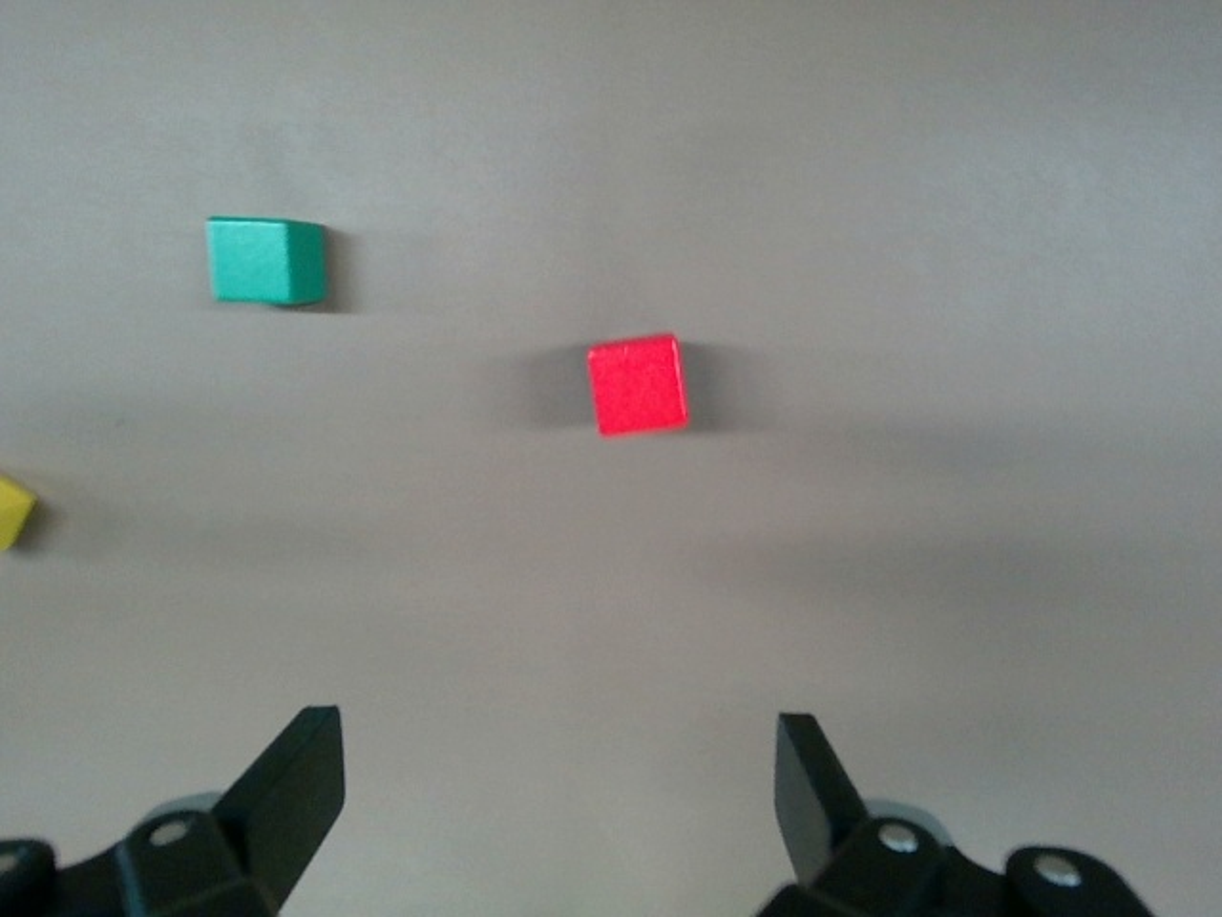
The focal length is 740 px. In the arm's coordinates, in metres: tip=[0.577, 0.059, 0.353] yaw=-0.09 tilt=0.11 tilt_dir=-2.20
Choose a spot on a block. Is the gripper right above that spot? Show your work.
Block: pixel (264, 258)
Spot straight below the gripper: (624, 439)
Error right in the image ≈ -0.212 m
Error up in the image ≈ 0.122 m
Image right, in the arm's axes = (cos(yaw), sin(yaw)) = (cos(-0.09), sin(-0.09)) = (0.996, -0.090)
Image up, in the arm's axes = (-sin(yaw), cos(yaw)) = (0.090, 0.996)
Move = error right × image right + error up × image up = -0.212 × (0.996, -0.090) + 0.122 × (0.090, 0.996) = (-0.200, 0.141) m
New position = tip + move = (0.577, 0.059) + (-0.200, 0.141) = (0.377, 0.200) m
Length of the move = √((-0.200)² + 0.141²) = 0.245 m
Lined up (within 0.02 m)? 0.245 ≥ 0.02, so no
